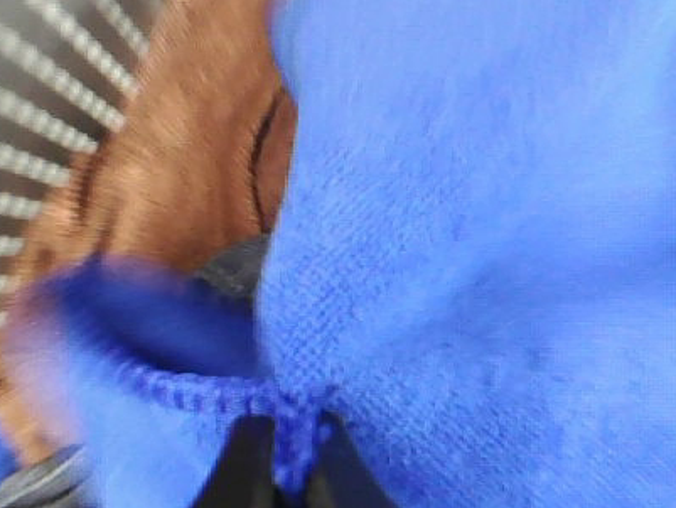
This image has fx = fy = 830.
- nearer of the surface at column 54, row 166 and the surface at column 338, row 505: The surface at column 338, row 505.
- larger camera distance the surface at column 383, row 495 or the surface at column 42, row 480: The surface at column 42, row 480.
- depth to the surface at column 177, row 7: 22.7 centimetres.
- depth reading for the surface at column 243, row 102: 22.1 centimetres.
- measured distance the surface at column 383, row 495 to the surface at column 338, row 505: 0.6 centimetres.
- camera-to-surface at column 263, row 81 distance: 22.0 centimetres.
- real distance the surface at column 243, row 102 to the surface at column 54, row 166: 5.2 centimetres.
